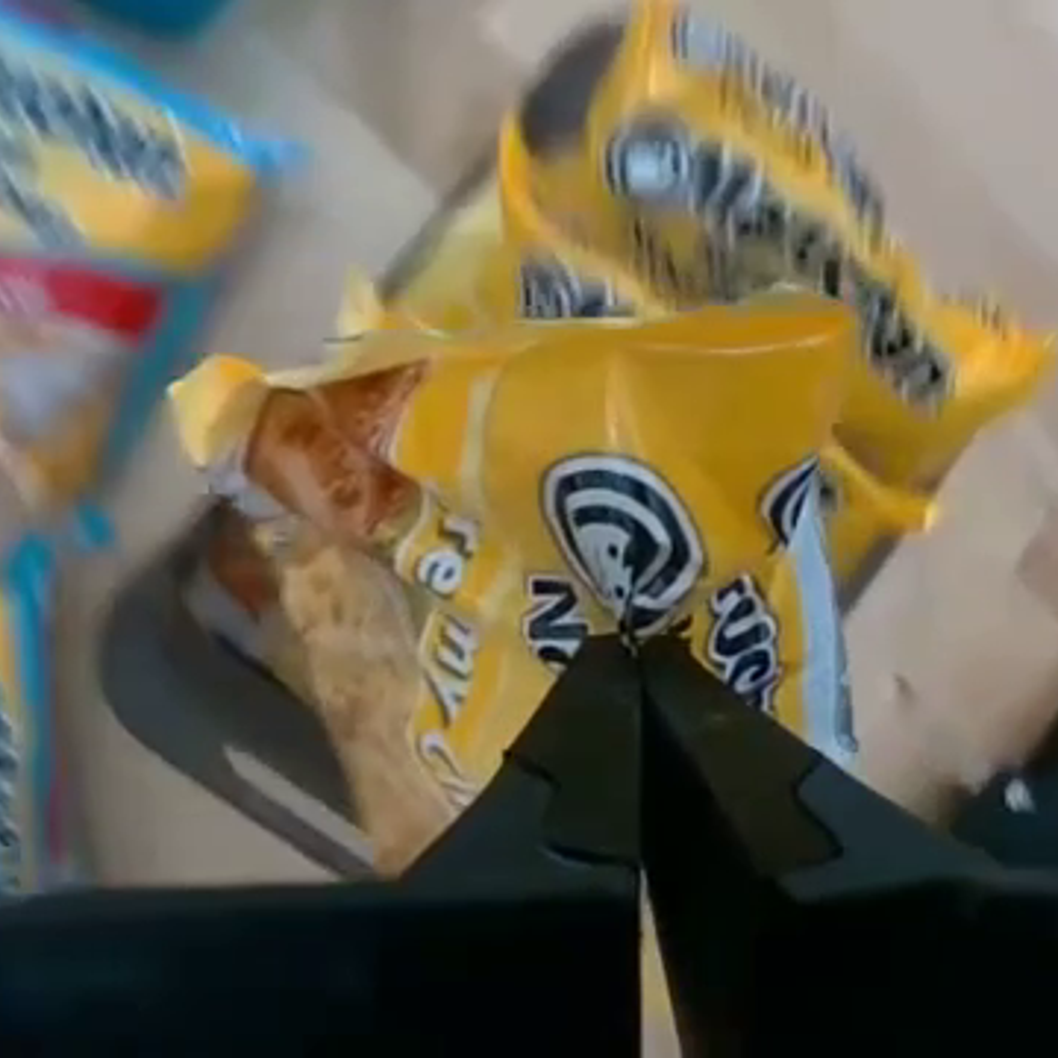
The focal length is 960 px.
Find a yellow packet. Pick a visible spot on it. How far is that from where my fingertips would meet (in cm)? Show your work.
Where the fingertips would meet: pixel (652, 694), depth ≈ 10.9 cm
Yellow packet: pixel (683, 163), depth ≈ 21.3 cm
Forward = object depth - fingertip depth = 21.3 - 10.9 = 10.4 cm
Right of the fingertips ≈ 1.7 cm
Down from the fingertips ≈ -10.1 cm
Total distance = √(forward² + right² + down²) = √(10.4² + 1.7² + (-10.1)²) = 14.6 cm
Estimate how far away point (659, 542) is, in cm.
10.3
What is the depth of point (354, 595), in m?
0.149
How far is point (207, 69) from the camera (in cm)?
27.2
